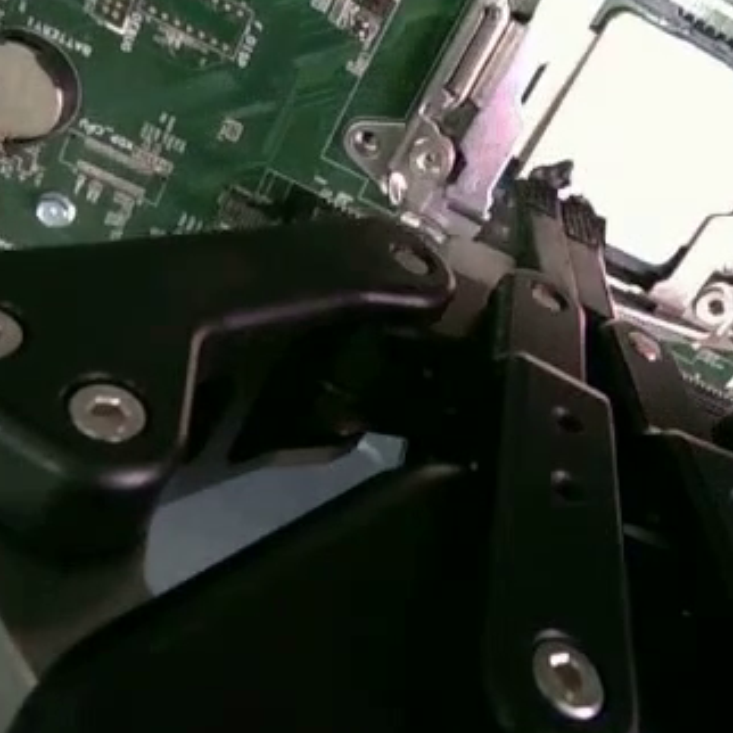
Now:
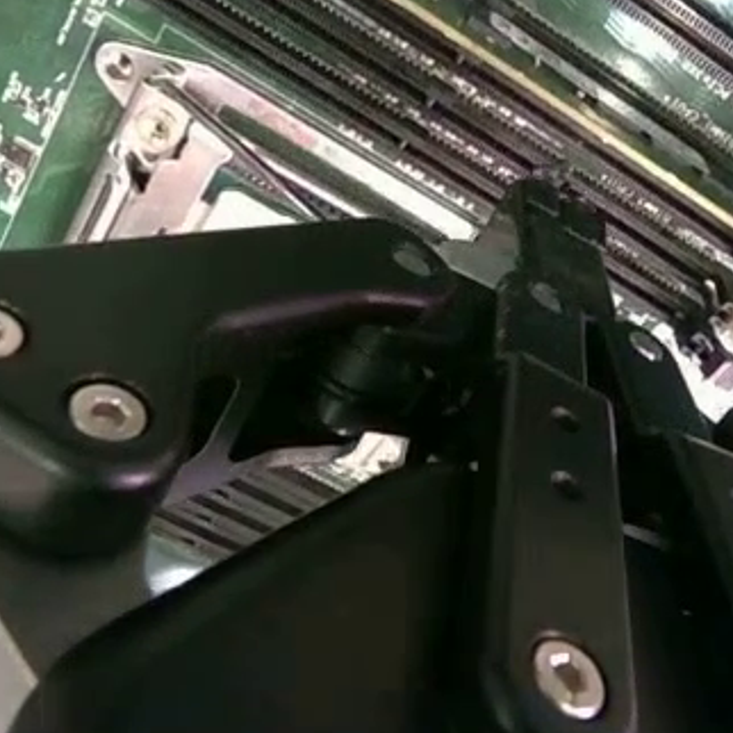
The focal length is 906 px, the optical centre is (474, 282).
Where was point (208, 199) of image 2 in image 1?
[596, 26]
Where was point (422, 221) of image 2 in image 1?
out of view
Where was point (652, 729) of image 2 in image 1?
on the gripper
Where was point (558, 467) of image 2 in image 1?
on the gripper
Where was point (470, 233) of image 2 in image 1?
out of view
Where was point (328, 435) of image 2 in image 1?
on the gripper
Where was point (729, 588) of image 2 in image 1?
on the gripper
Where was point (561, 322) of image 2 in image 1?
on the gripper
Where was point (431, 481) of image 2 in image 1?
on the gripper
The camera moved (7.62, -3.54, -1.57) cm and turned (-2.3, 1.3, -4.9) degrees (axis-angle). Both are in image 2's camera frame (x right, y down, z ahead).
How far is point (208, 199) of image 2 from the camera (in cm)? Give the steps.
Match in image 1: (596, 26)
Lens distortion: small
With the camera's turn undone = (596, 26) rotated by (2.3, -1.3, 4.9) degrees = (600, -2)
Parallax in x = 600 − 208 = 392 px
Pixels from centre = 600 − 474 = 126 px
Depth = (focal length × move right − pixels from centre × move ahead) ÷ parallax = (906 × 7.62 − 126 × (-1.57)) ÷ 392 = (6903.72 − (-197.82)) ÷ 392 = 7101.54 ÷ 392 = 18.1 cm
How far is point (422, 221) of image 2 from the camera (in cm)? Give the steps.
Match in image 1: out of view, so can't triangulate
Depth ≈ 18.8 cm
